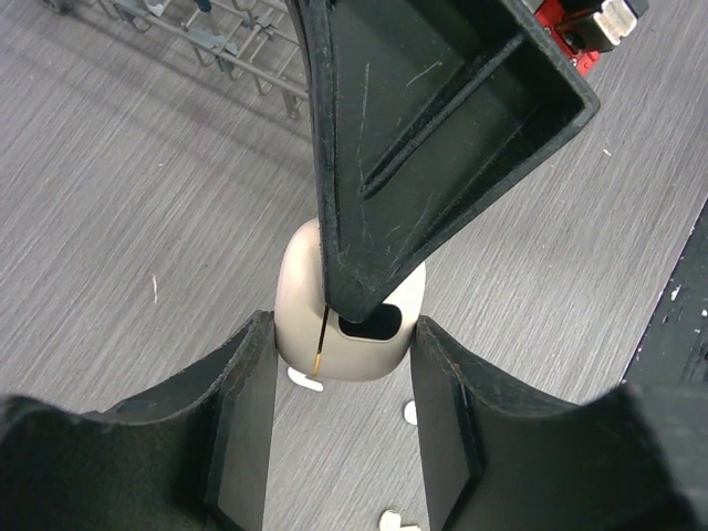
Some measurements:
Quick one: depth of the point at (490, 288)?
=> 14.6 in
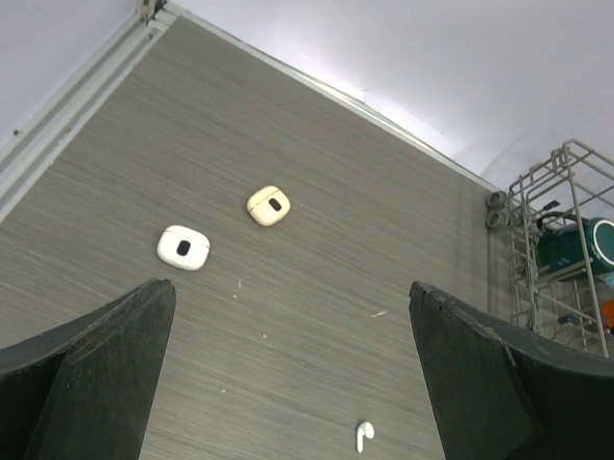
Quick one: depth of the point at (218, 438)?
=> 15.1 in
